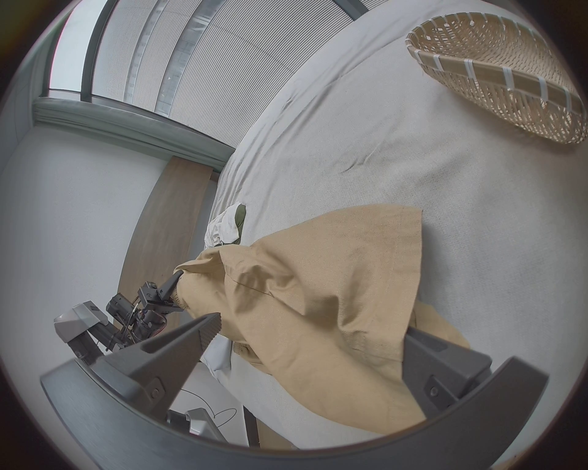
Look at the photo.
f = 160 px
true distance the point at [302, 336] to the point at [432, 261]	132 millimetres
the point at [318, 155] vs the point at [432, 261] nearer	the point at [432, 261]
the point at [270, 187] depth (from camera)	415 millimetres
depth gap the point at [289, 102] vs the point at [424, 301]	404 millimetres
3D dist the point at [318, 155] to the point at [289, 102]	435 millimetres
